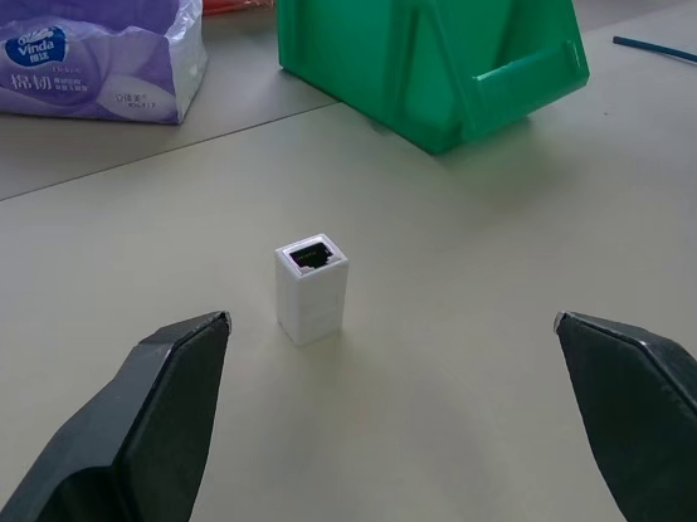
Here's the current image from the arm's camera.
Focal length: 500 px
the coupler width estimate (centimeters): 2.5
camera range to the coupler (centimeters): 16.9
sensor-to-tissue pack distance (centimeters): 24.4
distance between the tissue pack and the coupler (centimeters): 18.7
